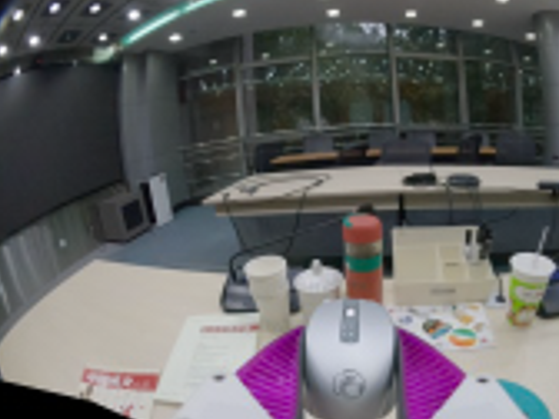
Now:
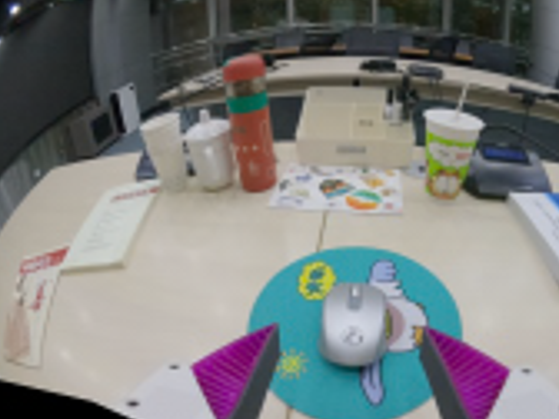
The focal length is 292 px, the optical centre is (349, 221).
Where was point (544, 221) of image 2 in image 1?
out of view
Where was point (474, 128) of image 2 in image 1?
[550, 271]
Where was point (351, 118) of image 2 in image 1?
[437, 259]
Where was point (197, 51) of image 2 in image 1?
[227, 149]
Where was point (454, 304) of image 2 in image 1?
[545, 407]
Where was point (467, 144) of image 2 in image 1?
[544, 284]
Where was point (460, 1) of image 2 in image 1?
[472, 87]
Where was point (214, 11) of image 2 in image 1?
[242, 108]
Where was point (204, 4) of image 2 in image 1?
[233, 100]
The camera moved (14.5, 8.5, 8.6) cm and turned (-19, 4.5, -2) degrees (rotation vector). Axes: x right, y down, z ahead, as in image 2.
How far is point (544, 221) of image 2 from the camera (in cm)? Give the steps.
In image 1: out of view, so can't triangulate
Depth ~ 38.0 cm
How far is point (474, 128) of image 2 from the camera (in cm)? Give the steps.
In image 1: (550, 271)
Lens distortion: too large to triangulate
Depth ~ 37.2 cm
